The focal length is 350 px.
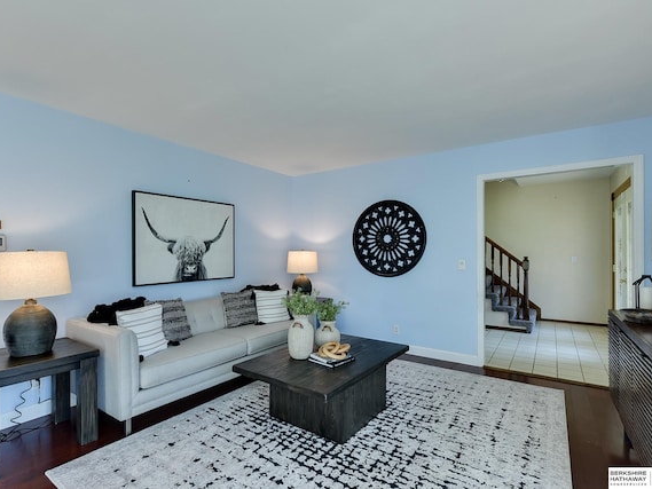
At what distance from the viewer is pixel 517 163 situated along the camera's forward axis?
3.67 m

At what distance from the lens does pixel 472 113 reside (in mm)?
2981

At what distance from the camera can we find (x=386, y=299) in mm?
4512

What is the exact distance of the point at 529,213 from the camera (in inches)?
259

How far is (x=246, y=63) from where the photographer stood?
85.4 inches

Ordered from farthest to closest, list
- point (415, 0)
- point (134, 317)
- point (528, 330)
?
point (528, 330)
point (134, 317)
point (415, 0)

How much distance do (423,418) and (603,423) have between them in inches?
53.2

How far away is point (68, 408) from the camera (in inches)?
106

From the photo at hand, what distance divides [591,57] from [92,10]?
9.15 feet

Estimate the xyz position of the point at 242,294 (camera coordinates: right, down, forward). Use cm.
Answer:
(-98, 59, 407)

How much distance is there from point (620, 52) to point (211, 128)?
10.2 ft

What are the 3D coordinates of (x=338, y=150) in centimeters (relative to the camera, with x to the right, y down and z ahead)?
(15, -110, 406)

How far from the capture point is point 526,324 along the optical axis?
18.2 feet

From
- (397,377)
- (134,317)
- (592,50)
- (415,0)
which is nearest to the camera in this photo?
(415,0)

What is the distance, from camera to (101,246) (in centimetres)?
313

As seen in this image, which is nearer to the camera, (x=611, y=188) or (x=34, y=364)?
(x=34, y=364)

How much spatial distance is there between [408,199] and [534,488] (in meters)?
3.11

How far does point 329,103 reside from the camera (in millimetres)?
2766

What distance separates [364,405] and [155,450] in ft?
4.73

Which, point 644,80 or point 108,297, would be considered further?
point 108,297

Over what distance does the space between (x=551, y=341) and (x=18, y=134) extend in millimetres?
6460

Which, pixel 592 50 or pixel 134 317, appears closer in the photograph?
pixel 592 50

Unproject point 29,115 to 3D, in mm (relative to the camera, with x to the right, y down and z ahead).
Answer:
(-2338, -1020, 2721)
